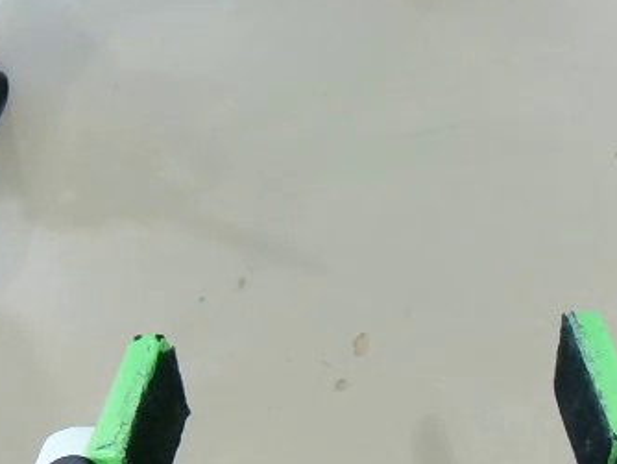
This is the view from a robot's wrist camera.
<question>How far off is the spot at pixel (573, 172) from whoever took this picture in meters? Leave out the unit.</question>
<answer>0.325</answer>
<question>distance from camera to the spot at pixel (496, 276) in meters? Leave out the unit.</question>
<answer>0.322</answer>
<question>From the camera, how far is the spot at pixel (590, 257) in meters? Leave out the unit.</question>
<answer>0.307</answer>
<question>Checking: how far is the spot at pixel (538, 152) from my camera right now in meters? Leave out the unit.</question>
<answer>0.335</answer>
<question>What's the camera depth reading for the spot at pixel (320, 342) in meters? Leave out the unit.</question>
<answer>0.343</answer>
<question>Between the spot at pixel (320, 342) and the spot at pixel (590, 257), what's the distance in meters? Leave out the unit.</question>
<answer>0.143</answer>
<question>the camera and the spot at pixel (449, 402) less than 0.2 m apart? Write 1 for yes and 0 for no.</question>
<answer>0</answer>
